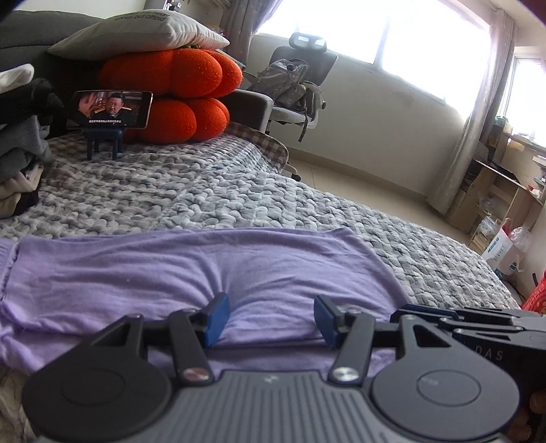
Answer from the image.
distant one of the spot at (464, 220), the spot at (426, 360):
the spot at (464, 220)
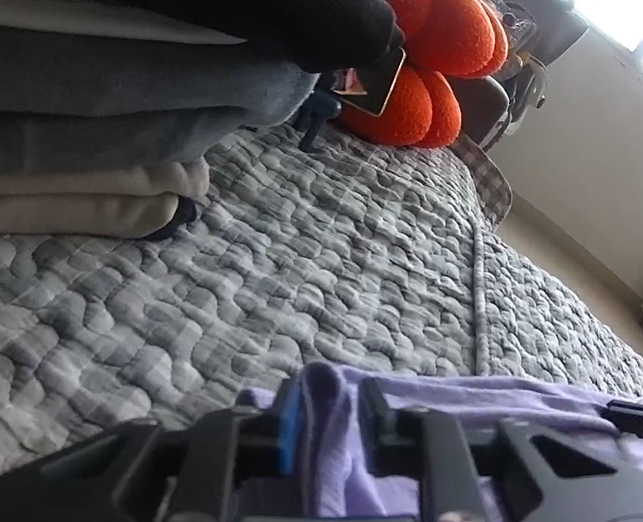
distant one of the spot at (385, 143), the spot at (597, 123):
the spot at (597, 123)
